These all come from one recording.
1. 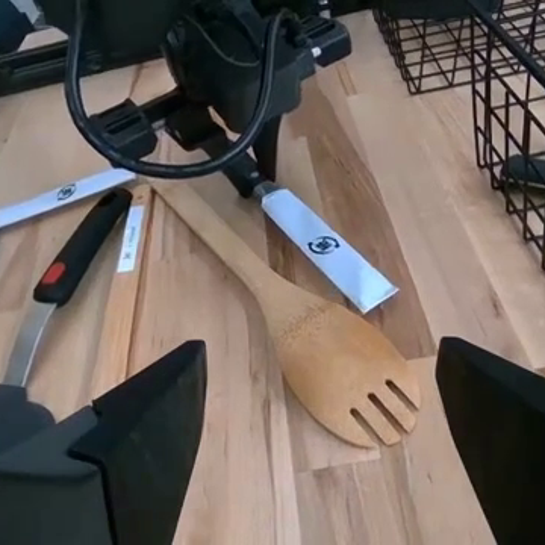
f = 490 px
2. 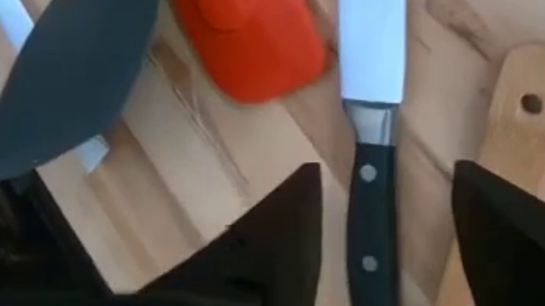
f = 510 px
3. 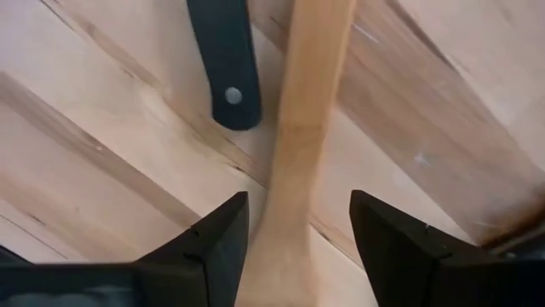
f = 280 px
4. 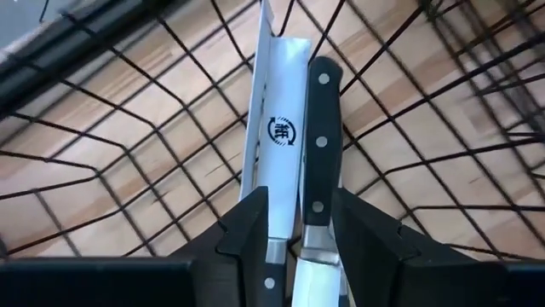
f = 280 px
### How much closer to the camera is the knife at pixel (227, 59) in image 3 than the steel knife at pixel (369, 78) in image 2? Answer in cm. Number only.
8.2

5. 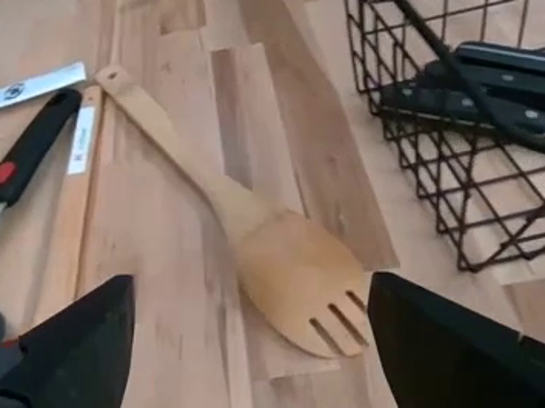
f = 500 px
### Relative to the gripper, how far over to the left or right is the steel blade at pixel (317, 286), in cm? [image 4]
right: 1.4

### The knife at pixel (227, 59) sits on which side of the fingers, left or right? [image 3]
left

